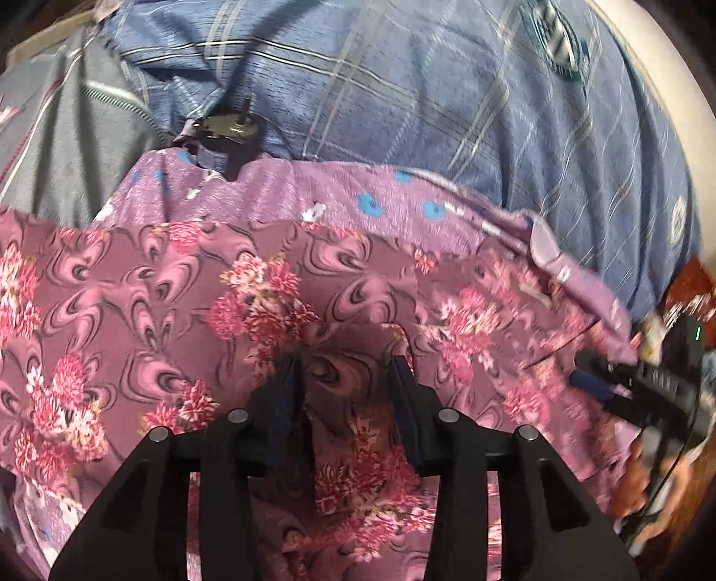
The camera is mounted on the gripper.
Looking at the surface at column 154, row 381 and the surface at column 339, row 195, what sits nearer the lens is the surface at column 154, row 381.
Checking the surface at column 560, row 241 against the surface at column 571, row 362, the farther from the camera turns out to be the surface at column 560, row 241.
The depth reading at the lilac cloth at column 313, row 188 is 8.7 inches.
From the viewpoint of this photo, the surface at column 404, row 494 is 4.5 inches away.
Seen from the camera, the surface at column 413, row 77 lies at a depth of 7.7 inches.
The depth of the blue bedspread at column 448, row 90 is 7.8 inches.
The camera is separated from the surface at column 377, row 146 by 9.7 inches.
